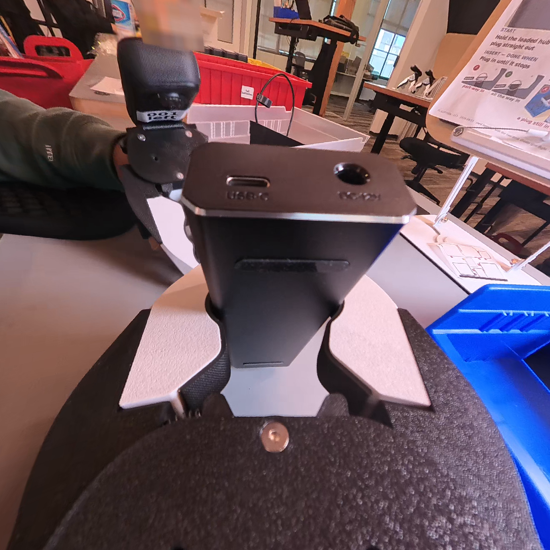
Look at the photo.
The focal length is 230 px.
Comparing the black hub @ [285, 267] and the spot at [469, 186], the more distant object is the spot at [469, 186].
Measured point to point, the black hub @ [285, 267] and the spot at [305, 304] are 27 millimeters apart.
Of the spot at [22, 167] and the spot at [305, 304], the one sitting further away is the spot at [22, 167].
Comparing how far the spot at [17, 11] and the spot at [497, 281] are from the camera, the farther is the spot at [17, 11].
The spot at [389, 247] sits 378 millimeters from the camera.
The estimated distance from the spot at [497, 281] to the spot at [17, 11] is 4990 millimeters.
